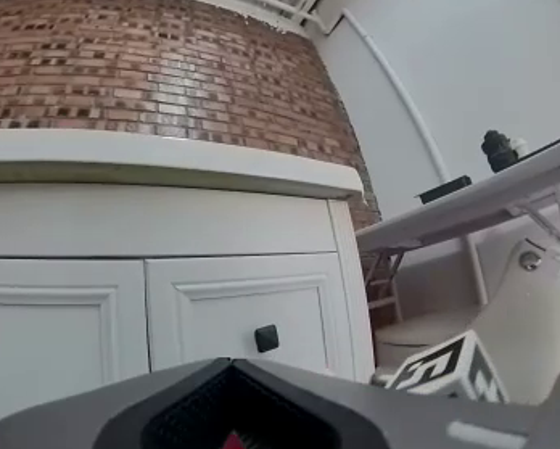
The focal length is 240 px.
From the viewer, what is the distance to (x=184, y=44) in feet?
3.369

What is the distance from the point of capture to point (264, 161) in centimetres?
33.5

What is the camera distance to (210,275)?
10.98 inches

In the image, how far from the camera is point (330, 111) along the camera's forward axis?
1442mm

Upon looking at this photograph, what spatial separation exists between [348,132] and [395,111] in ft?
0.964

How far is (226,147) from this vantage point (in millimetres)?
309

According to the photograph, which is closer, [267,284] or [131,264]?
[131,264]

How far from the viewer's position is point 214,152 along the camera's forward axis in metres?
0.297

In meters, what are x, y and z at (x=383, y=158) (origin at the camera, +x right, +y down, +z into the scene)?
(0.583, -0.365, 1.343)

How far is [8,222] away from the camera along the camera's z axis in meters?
0.166

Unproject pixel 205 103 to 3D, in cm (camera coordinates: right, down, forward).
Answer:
(-30.2, -52.9, 95.9)

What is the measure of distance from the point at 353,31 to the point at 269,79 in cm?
81.7

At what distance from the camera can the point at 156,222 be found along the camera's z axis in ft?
0.872

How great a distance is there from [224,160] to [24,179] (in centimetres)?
25.1

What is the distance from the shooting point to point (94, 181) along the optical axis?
233mm

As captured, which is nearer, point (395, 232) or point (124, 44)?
point (395, 232)

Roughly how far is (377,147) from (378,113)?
0.663 feet

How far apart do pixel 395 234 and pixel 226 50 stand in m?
1.242

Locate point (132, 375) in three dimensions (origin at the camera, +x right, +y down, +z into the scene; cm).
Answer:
(-14.8, 16.1, 19.5)

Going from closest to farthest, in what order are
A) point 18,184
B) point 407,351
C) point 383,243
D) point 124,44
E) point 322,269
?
point 18,184 → point 322,269 → point 407,351 → point 383,243 → point 124,44

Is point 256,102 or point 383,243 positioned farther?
point 256,102

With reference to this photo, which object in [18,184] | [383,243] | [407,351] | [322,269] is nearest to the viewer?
[18,184]
